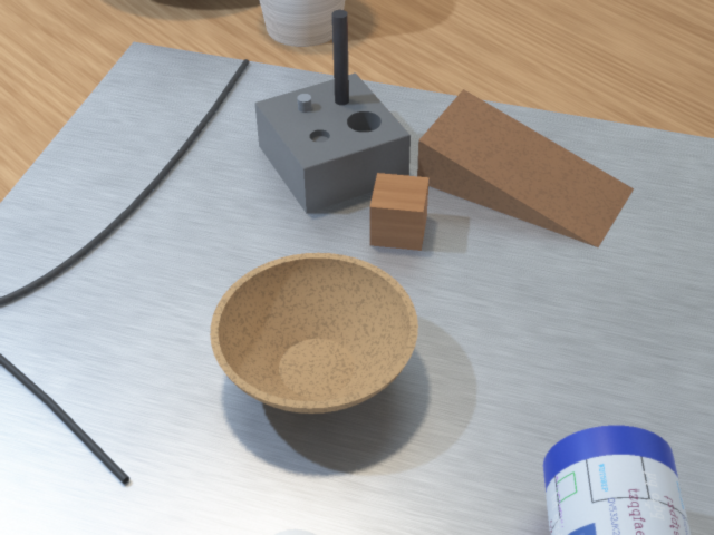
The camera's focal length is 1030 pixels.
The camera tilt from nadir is 45°.
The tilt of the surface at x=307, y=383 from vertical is 90°.
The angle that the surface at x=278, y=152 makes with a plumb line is 0°.
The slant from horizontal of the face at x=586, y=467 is 32°.
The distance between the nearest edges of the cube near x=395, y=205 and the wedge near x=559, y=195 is 0.025 m.
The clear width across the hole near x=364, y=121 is 0.021 m.
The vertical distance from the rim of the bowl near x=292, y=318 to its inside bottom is 0.032 m.
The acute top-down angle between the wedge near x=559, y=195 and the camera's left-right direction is 30°.
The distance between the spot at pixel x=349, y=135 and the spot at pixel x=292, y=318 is 0.132 m.
